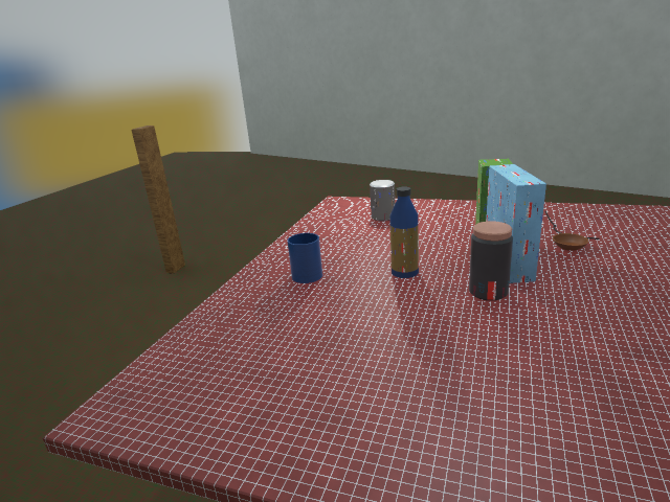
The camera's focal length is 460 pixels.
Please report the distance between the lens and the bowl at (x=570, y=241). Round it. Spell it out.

one hundred thirteen centimetres

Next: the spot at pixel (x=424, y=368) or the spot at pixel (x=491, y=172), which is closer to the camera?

the spot at pixel (x=424, y=368)

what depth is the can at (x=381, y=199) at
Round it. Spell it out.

one hundred thirty-five centimetres

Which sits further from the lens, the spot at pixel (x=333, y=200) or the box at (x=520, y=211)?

the spot at pixel (x=333, y=200)

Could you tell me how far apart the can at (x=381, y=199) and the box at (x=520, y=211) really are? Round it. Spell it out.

fifty-one centimetres

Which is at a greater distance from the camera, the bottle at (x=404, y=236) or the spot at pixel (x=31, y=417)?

the spot at pixel (x=31, y=417)

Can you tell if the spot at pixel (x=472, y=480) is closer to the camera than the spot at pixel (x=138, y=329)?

yes

